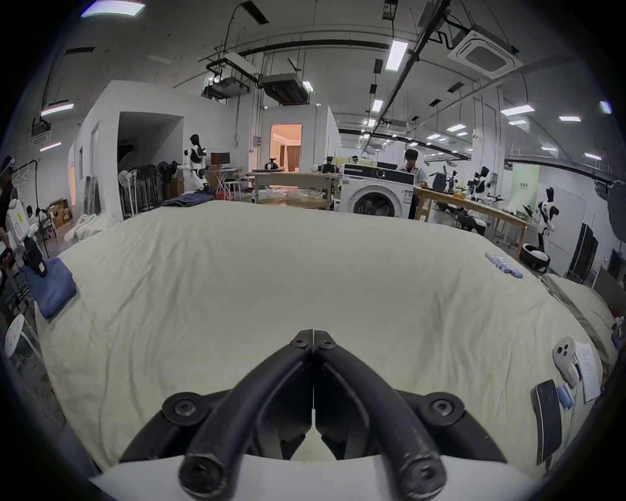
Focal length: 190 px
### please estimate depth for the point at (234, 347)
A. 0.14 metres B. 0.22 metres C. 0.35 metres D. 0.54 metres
B

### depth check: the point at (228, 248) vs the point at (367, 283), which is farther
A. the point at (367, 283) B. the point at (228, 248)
B

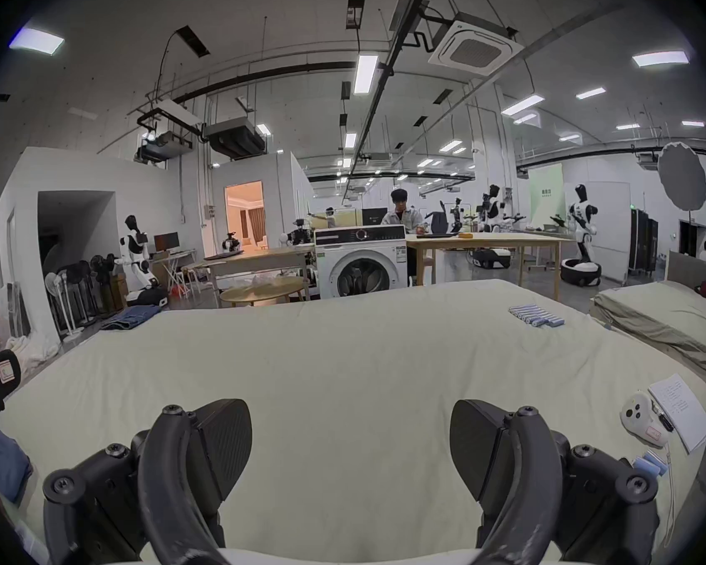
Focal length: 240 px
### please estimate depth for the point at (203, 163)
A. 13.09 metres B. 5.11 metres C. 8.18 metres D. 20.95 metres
B

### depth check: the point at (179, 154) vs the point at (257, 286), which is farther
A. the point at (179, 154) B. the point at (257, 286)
A

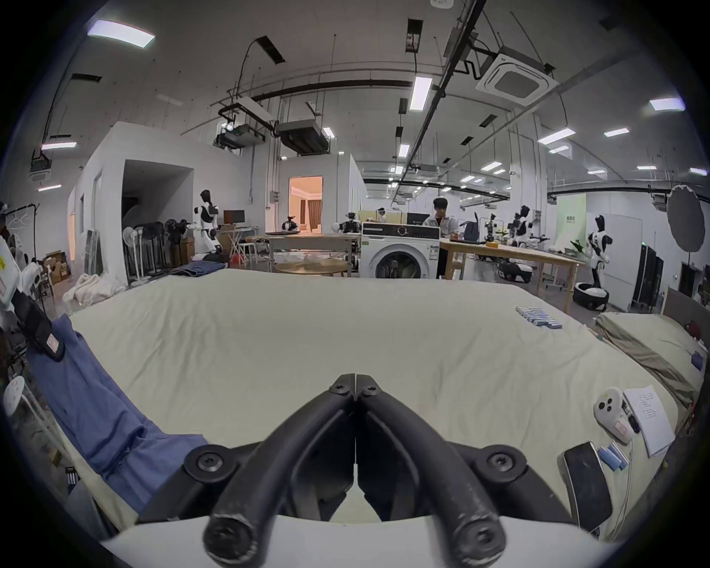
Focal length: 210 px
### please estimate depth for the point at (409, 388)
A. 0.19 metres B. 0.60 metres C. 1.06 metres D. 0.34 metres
D

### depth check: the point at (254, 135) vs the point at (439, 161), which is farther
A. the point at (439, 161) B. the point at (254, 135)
A

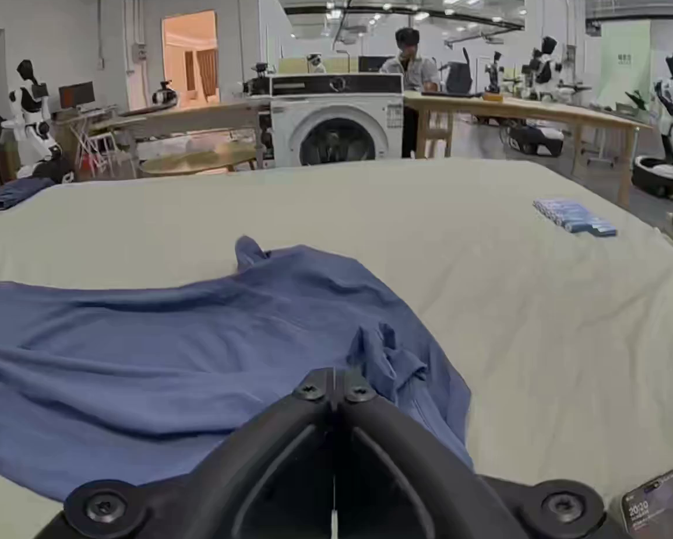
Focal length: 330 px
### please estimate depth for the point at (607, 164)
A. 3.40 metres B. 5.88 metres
A

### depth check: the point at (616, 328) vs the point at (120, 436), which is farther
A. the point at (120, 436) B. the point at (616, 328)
B

